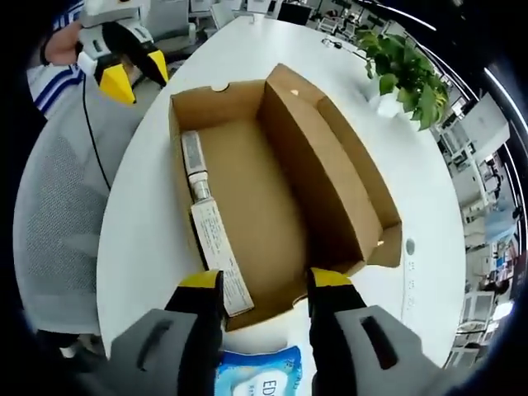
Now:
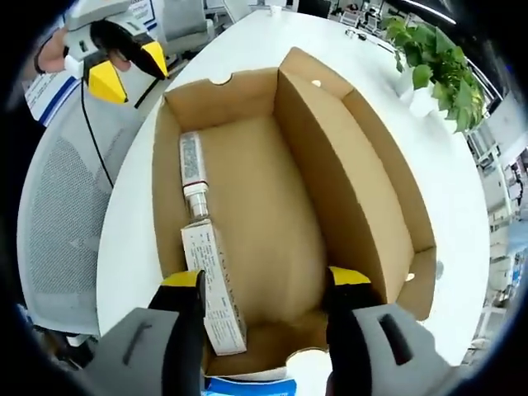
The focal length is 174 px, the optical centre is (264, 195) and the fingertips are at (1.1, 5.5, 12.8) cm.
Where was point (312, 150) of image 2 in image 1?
[293, 147]
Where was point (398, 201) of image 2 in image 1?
[364, 186]
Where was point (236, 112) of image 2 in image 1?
[230, 115]
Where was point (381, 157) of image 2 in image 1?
[347, 151]
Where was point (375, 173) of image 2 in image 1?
[343, 165]
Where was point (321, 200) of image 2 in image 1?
[302, 187]
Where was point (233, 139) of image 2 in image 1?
[227, 137]
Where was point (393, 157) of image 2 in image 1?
[358, 152]
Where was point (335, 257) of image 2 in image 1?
[316, 232]
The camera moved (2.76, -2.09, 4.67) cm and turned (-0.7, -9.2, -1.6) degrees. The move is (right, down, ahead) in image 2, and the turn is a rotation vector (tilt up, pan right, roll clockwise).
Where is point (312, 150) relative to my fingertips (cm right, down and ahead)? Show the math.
Same point in image 1: (293, 147)
Lens distortion: small
With the camera's turn undone = (293, 147) rotated by (0.7, 9.2, 1.6) degrees = (324, 144)
Shift in x = 324 - 312 = 12 px
Pixels from centre = 324 - 264 = 60 px
Depth = (focal length * move right - pixels from centre * move ahead) / shift = (174 * 2.76 - 60 * 4.67) / 12 = (480.24 - 280.2) / 12 = 200.04 / 12 = 16.7 cm
Right of the camera ≈ 4.8 cm
Down from the camera ≈ -4.5 cm
Offset = (right, down, depth) - fingertips = (4.8, -4.5, 16.7) - (1.1, 5.5, 12.8) = (3.7, -10.0, 3.9) cm
Between the fingers? no
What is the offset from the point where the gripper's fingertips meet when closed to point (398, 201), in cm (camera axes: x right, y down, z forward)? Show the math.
Same point in image 1: (364, 186)
Lens distortion: too large to triangulate
Estimated depth ≈ 19.7 cm
Right of the camera ≈ 19.3 cm
Down from the camera ≈ 1.0 cm
Offset = (right, down, depth) - fingertips = (19.3, 1.0, 19.7) - (1.1, 5.5, 12.8) = (18.2, -4.5, 6.9) cm
Between the fingers? no
